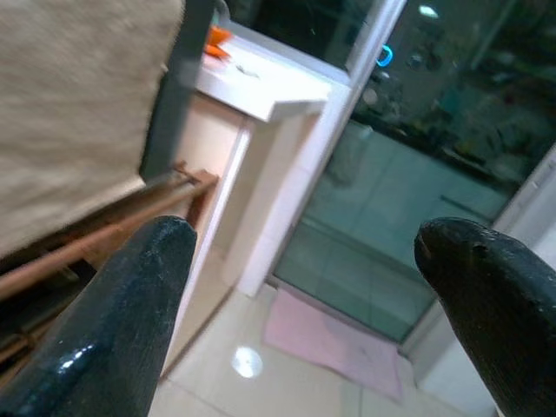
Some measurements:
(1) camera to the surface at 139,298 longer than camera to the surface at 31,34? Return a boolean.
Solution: false
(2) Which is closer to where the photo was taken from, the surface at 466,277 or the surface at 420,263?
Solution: the surface at 466,277
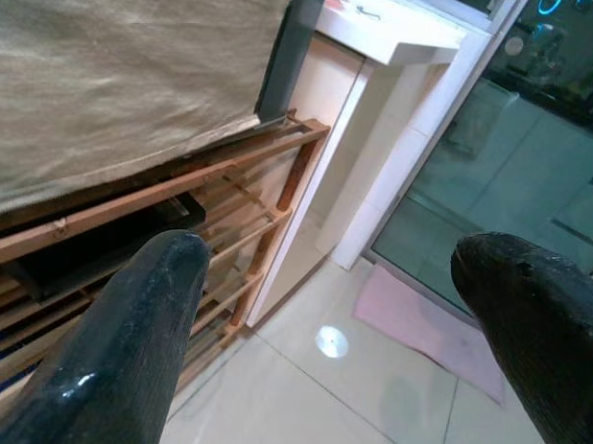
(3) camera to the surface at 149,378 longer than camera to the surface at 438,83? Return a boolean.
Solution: false
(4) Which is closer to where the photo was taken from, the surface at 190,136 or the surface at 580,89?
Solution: the surface at 190,136
